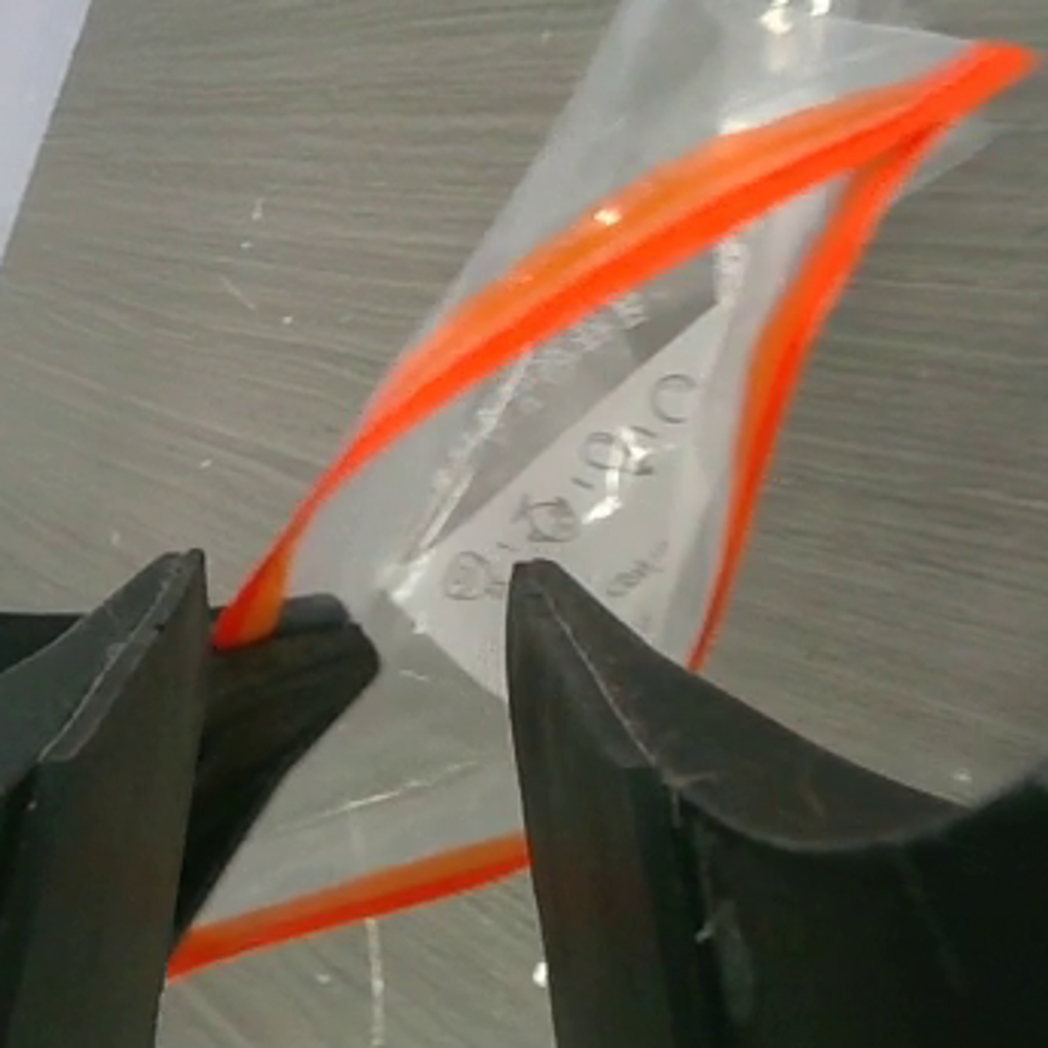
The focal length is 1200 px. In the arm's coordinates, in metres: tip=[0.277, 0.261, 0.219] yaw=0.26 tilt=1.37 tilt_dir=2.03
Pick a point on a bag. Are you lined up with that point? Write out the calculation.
Bag: pixel (607, 251)
Where the gripper would land if lowered straight down: (955, 766)
Error right in the image ≈ 0.024 m (as if seen from straight overhead; perspective puts the point's pixel left of the landing spot)
Error up in the image ≈ 0.052 m
Image right, in the arm's axes = (cos(yaw), sin(yaw)) = (cos(0.26), sin(0.26)) = (0.966, 0.257)
Image up, in the arm's axes = (-sin(yaw), cos(yaw)) = (-0.257, 0.966)
Move = error right * image right + error up * image up = 0.024 * (0.966, 0.257) + 0.052 * (-0.257, 0.966) = (0.010, 0.056) m
New position = tip + move = (0.277, 0.261) + (0.010, 0.056) = (0.287, 0.317) m
Distance to move = sqrt(0.010^2 + 0.056^2) = 0.057 m
Lined up (within 0.02 m)? 0.057 >= 0.02, so no
